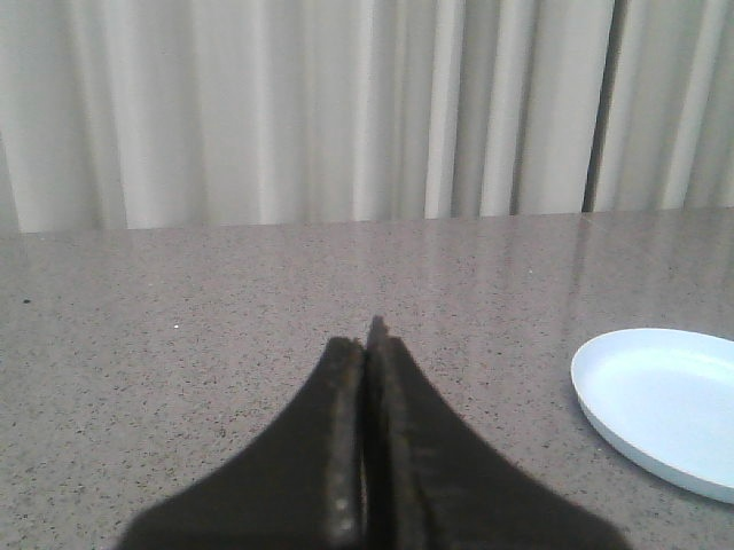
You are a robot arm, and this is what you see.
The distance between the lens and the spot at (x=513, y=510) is 6.2 centimetres.
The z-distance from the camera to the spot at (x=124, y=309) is 53.7 centimetres.
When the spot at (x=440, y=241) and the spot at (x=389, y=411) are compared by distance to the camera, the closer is the spot at (x=389, y=411).
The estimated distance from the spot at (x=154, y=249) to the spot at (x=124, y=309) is 16.0 centimetres.
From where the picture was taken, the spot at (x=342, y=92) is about 73.5 centimetres away.
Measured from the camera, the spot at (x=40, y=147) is 69.9 centimetres away.
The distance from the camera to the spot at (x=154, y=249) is 68.3 centimetres.
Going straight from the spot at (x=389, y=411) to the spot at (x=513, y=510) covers 2.9 centimetres.
